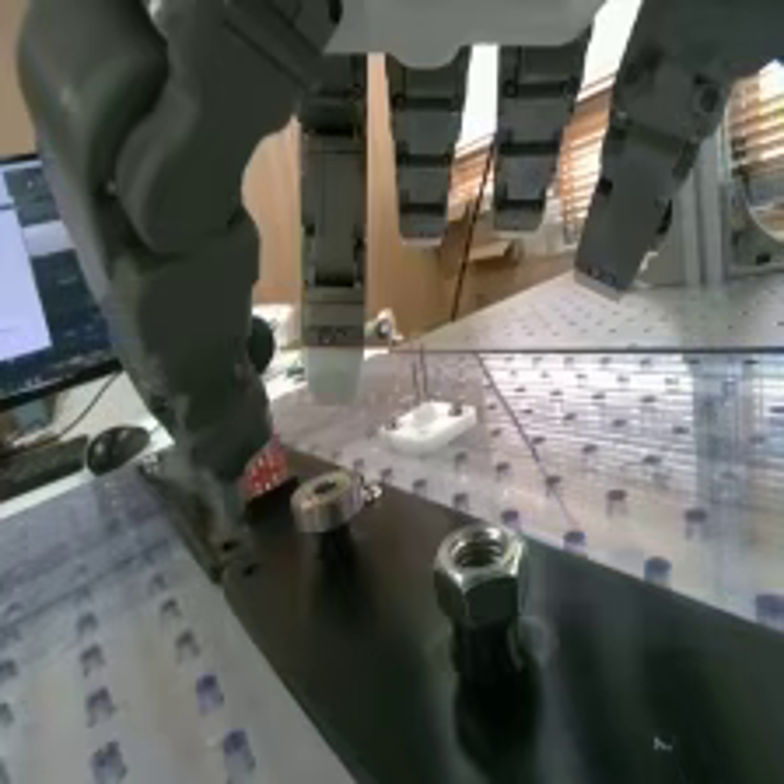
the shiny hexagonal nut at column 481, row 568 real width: 19 mm
